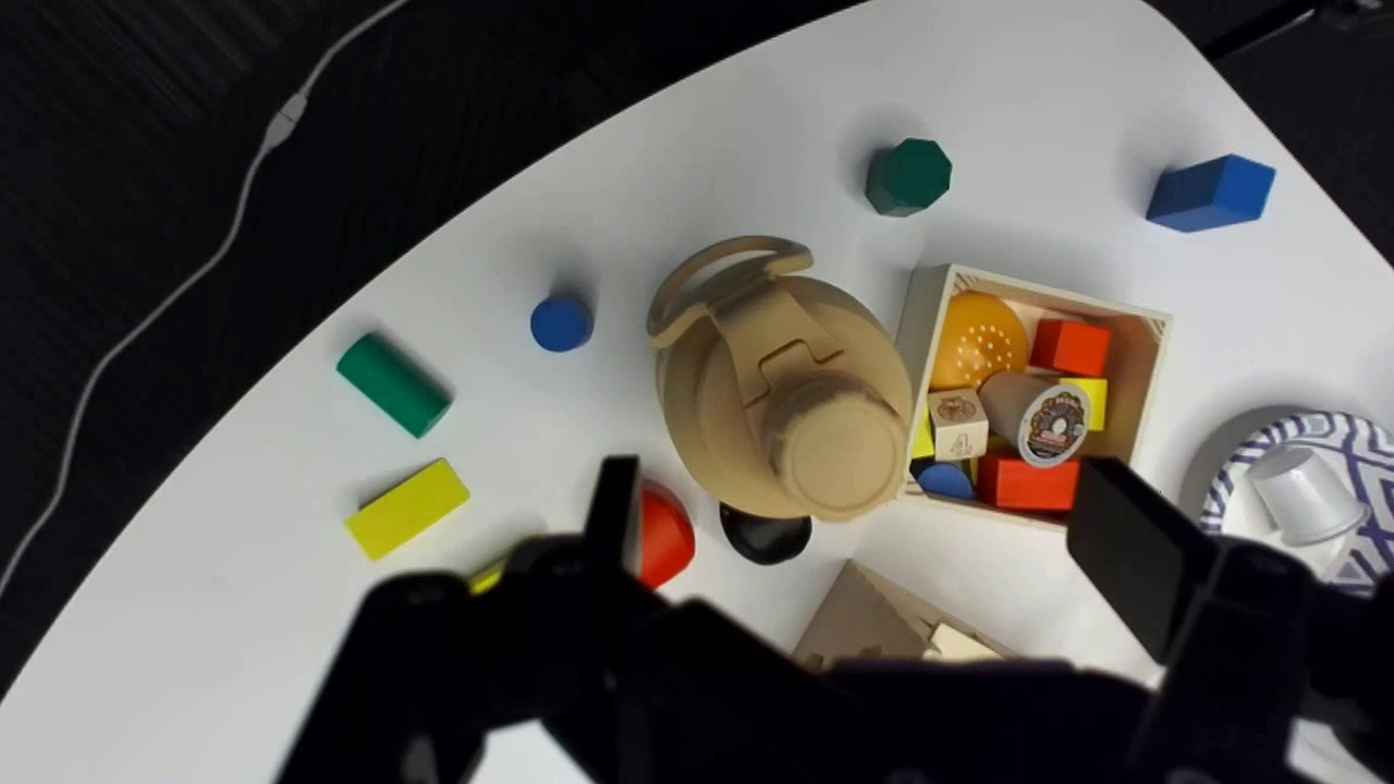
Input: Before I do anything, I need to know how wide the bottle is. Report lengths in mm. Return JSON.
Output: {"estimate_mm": 84}
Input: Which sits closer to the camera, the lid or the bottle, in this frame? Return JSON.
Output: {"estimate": "lid"}
